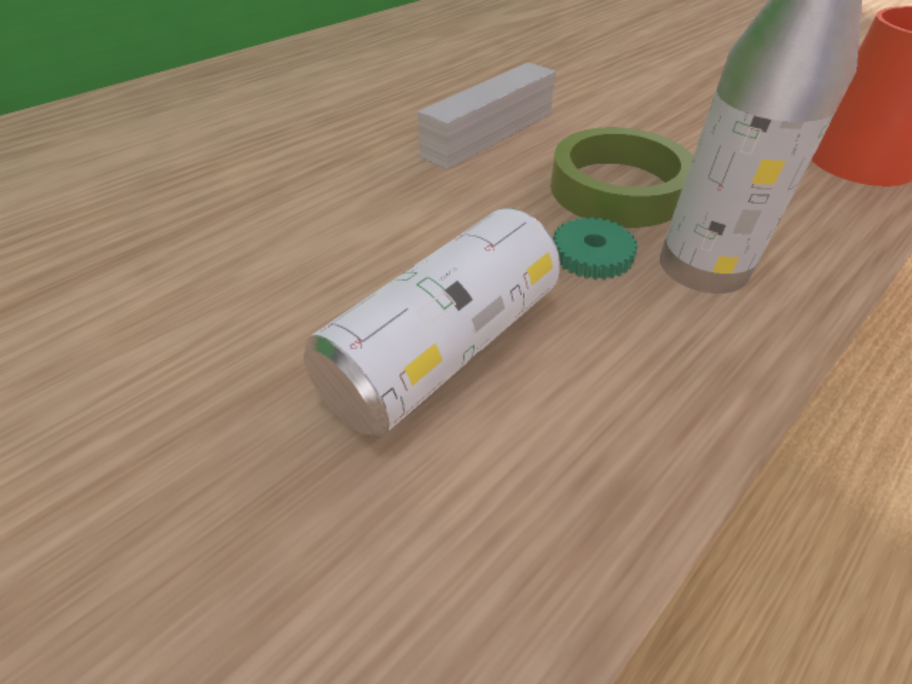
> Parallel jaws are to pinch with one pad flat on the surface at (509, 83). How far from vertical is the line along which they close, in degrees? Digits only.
1
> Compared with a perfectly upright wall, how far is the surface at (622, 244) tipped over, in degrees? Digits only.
90
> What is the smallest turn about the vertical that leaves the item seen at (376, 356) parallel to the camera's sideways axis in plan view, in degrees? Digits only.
49
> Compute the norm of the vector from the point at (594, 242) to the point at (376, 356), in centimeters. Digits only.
19
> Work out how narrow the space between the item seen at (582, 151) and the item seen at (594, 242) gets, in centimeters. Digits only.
1
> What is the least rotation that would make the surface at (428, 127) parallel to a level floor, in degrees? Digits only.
90
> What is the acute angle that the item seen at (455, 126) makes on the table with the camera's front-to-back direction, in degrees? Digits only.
43
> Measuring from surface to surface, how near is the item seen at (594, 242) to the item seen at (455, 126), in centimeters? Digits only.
11
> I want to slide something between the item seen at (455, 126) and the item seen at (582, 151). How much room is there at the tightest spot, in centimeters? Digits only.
6
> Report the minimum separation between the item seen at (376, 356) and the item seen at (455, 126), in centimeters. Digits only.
12
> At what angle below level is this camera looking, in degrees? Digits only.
47
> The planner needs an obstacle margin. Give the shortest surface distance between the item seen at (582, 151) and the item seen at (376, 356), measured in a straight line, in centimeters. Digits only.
9
